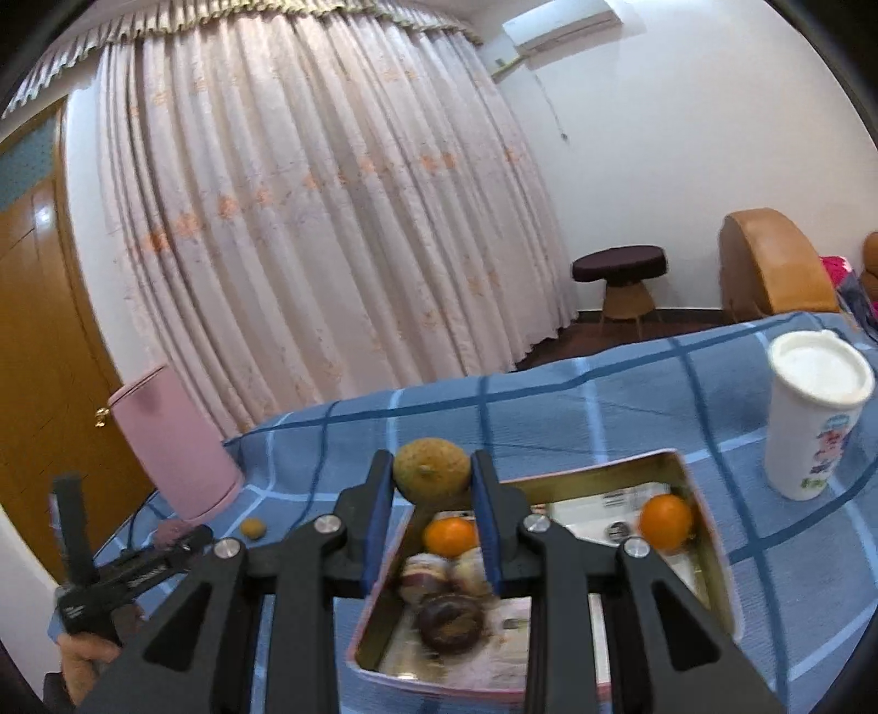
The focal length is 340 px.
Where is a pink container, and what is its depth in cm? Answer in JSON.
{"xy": [178, 447], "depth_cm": 36.6}
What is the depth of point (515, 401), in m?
0.319
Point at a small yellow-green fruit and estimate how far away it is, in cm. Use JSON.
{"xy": [431, 469], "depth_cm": 10.9}
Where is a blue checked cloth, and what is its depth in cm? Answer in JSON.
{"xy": [696, 395], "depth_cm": 22.8}
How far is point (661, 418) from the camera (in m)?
0.242
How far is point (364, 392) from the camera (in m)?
1.358
